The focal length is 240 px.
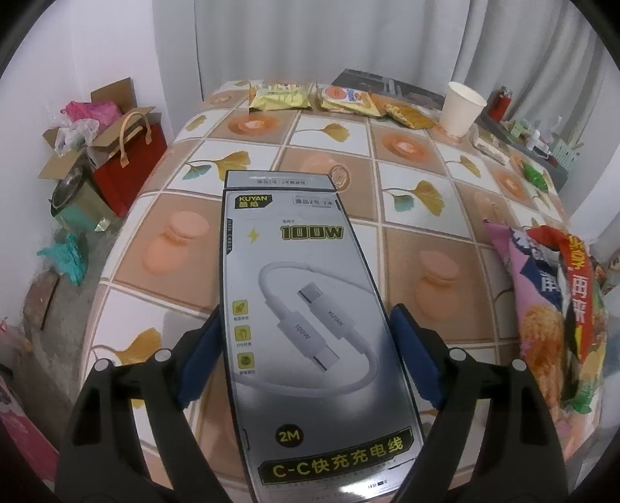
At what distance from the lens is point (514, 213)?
8.99 inches

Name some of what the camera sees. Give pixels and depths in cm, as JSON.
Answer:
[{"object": "paper cup", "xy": [461, 108], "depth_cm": 27.8}, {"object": "counter", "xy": [407, 240], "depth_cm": 18.2}]

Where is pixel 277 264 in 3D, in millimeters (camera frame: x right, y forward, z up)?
(-17, 120, -9)

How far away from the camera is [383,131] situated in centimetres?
29.1

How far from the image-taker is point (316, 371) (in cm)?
8.6

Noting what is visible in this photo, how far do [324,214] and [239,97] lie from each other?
1.050 ft

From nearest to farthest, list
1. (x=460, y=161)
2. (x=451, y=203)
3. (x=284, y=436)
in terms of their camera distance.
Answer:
(x=284, y=436) < (x=451, y=203) < (x=460, y=161)

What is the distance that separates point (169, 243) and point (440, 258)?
8.39 inches

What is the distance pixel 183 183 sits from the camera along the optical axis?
197 millimetres

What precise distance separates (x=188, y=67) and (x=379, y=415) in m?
1.228

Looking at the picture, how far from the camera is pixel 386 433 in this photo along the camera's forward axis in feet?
0.225

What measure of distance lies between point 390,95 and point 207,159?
23.62 inches

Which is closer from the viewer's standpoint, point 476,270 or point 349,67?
point 476,270

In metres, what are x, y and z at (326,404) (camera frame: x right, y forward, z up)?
(0.006, 0.077, -0.061)

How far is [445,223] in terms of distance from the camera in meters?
0.198

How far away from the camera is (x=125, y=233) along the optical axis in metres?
0.161

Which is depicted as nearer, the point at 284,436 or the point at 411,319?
the point at 284,436

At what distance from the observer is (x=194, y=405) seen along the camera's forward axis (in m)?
0.098
